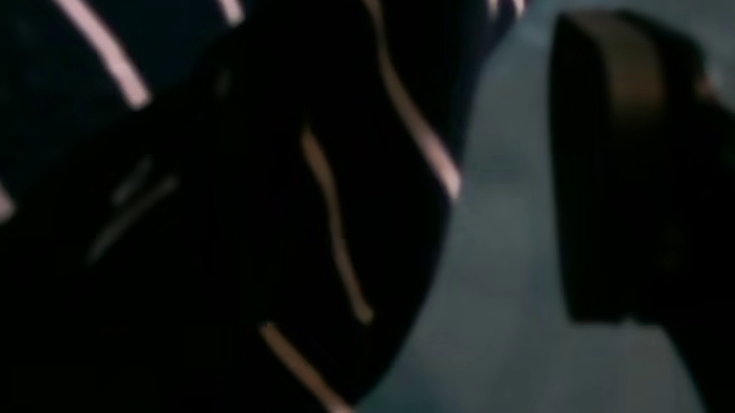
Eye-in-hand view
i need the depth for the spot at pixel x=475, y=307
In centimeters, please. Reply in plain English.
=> From where the picture was taken, the spot at pixel x=475, y=307 is about 18.4 centimeters away.
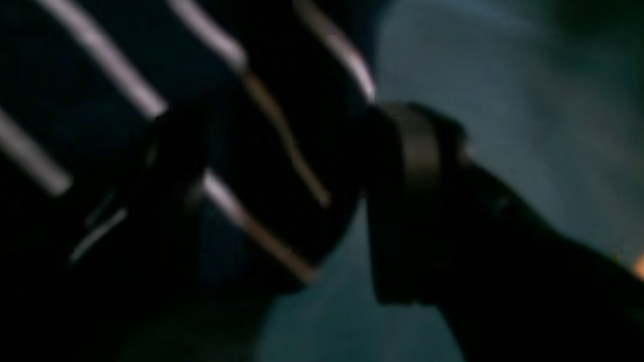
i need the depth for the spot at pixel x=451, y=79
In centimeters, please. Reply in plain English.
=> From where the picture was taken, the spot at pixel x=451, y=79 is about 17.1 centimeters away.
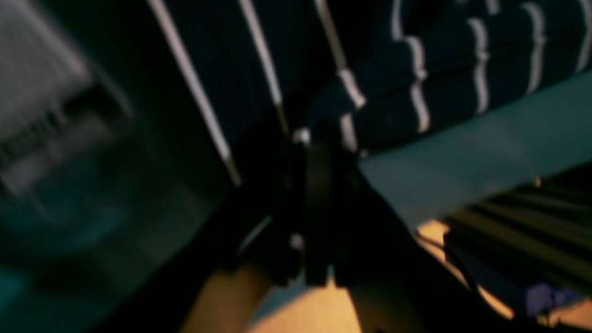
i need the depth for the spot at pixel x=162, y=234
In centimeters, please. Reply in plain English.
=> From where the picture was taken, the spot at pixel x=162, y=234 is about 12.6 centimeters away.
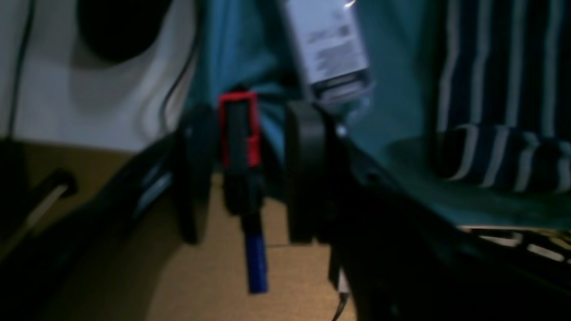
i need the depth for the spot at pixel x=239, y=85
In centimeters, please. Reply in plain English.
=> From where the picture was taken, the spot at pixel x=239, y=85 is about 25.0 centimeters away.
